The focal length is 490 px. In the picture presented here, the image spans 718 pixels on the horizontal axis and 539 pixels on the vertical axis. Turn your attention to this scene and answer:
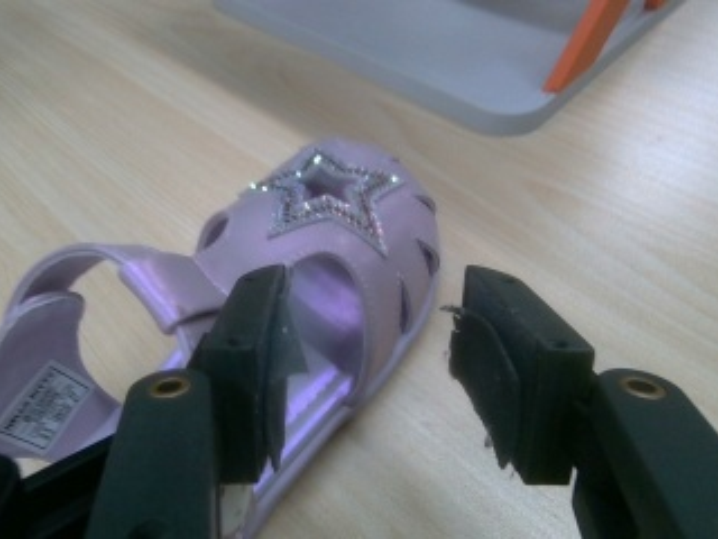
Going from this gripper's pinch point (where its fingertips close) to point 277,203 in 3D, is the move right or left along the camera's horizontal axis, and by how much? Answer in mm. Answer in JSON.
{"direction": "left", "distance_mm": 24}

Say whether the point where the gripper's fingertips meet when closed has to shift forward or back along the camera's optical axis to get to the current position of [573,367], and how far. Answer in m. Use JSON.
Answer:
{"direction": "back", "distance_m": 0.041}

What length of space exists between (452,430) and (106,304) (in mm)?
128

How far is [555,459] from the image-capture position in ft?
0.24

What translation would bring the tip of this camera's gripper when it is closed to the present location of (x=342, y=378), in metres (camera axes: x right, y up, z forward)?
(-0.006, -0.022, 0.013)

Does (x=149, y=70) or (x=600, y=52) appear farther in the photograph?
(x=149, y=70)

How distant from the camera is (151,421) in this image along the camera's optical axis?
0.06 m

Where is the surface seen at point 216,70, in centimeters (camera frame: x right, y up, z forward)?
(-8.0, 11.1, 26.8)

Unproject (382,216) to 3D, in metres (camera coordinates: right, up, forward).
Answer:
(0.006, 0.014, 0.131)

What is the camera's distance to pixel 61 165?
22.1cm

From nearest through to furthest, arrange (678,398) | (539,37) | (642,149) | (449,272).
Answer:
(678,398)
(449,272)
(642,149)
(539,37)

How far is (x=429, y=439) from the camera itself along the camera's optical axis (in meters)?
0.14

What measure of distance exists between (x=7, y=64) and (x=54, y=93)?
5.5 centimetres

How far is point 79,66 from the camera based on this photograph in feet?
0.90

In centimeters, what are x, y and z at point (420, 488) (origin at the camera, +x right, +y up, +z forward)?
(1.7, -6.0, 13.5)

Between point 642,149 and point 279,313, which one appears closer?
point 279,313

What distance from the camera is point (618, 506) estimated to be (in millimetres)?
63

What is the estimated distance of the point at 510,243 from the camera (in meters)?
0.19

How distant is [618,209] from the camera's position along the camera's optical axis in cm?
19.6

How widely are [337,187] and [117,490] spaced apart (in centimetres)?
10.0

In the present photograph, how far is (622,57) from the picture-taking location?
0.26 m

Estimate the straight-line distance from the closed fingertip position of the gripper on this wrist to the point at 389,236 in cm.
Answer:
2.2

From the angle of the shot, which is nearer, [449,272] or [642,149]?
[449,272]

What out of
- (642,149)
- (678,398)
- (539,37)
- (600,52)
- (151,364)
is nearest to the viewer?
(678,398)

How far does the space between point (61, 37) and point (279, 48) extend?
14.7cm

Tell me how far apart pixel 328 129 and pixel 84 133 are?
123 mm

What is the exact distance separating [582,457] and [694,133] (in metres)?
0.21
